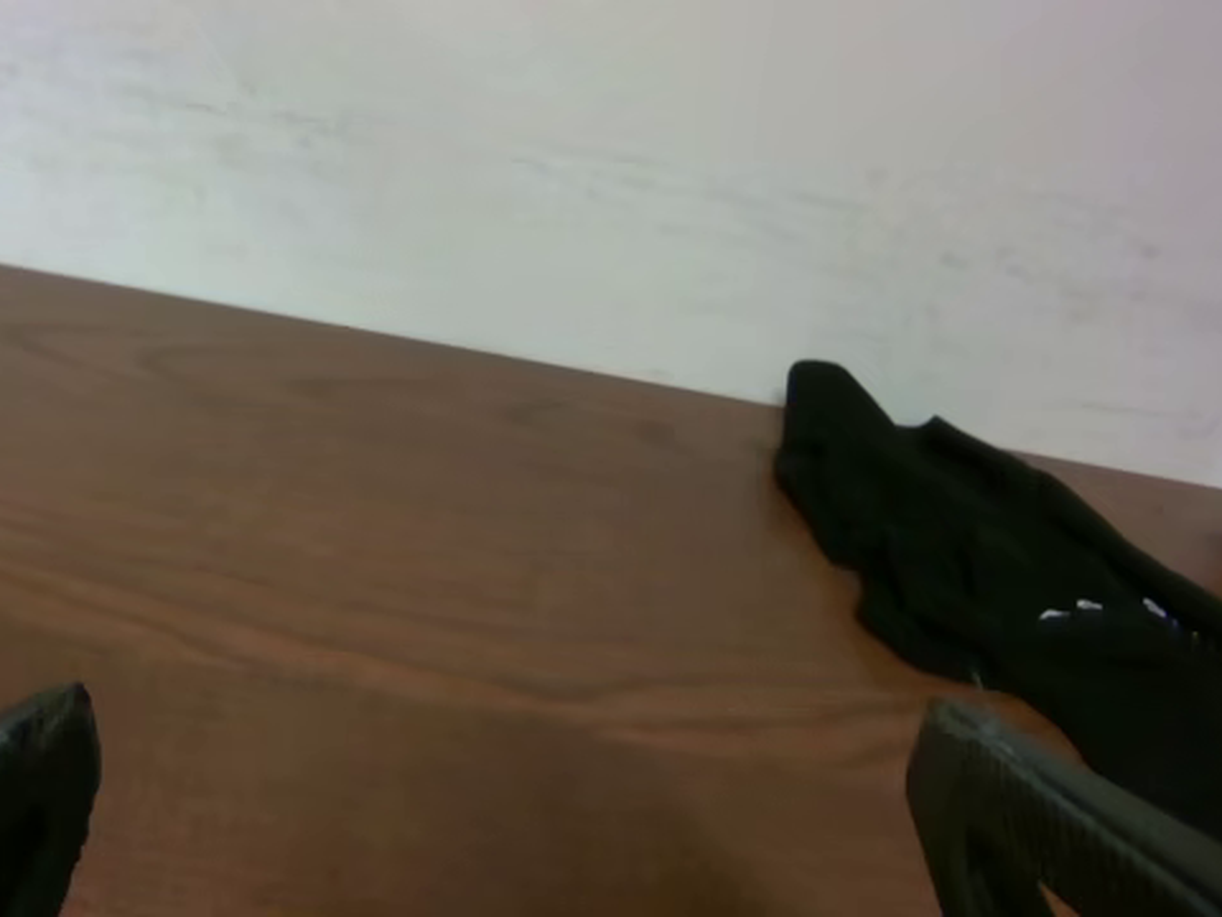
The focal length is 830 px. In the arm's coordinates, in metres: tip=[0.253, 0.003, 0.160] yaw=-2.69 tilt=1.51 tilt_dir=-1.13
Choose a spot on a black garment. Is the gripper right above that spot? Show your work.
Black garment: pixel (1017, 599)
Going straight down, the gripper lands: below the picture
Gap right in the picture: about 0.267 m
Gap up in the picture: about 0.252 m
Picture right, in the arm's axes = (cos(yaw), sin(yaw)) = (cos(-2.69), sin(-2.69)) = (-0.900, -0.436)
Picture up, in the arm's axes = (-sin(yaw), cos(yaw)) = (0.436, -0.900)
Move = gap right * picture right + gap up * picture up = 0.267 * (-0.900, -0.436) + 0.252 * (0.436, -0.900) = (-0.130, -0.343) m
Target = tip + move = (0.253, 0.003) + (-0.130, -0.343) = (0.123, -0.340) m
Length of the move = sqrt((-0.130)^2 + (-0.343)^2) = 0.367 m
Lined up (within 0.02 m)? 0.367 >= 0.02, so no
